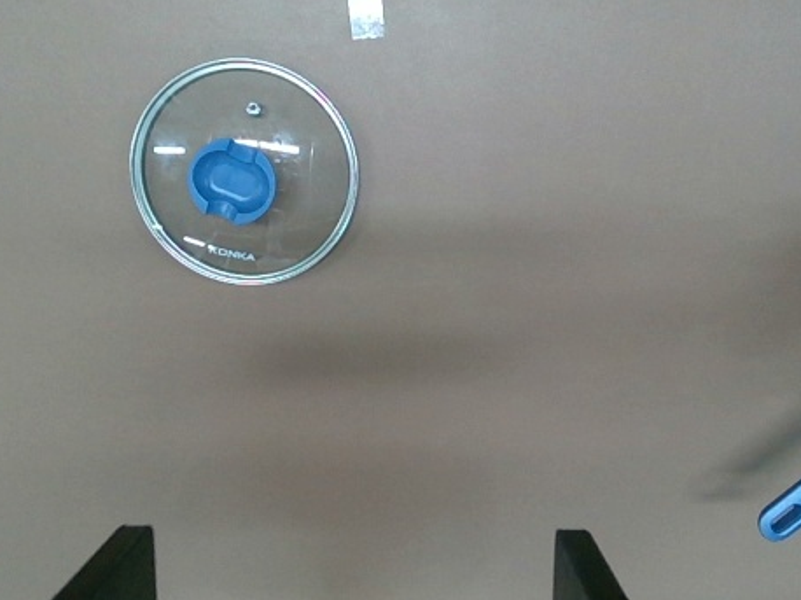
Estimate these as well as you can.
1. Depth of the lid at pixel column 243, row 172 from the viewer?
47.1 cm
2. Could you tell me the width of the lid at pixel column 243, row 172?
17.1 cm
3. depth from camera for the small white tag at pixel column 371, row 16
49.6 cm
